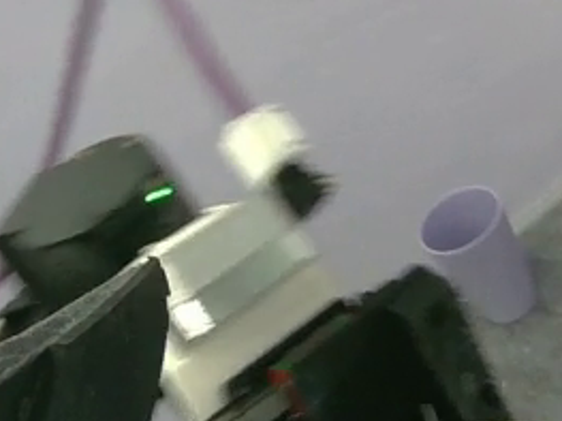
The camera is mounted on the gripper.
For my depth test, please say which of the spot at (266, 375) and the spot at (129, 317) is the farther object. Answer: That's the spot at (266, 375).
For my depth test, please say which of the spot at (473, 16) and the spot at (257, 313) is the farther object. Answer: That's the spot at (473, 16).
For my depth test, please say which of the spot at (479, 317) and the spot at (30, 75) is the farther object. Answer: That's the spot at (479, 317).
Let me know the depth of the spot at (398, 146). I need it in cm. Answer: It's about 89.7 centimeters away.
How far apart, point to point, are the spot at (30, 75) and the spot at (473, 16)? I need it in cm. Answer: Looks like 44.2 centimeters.
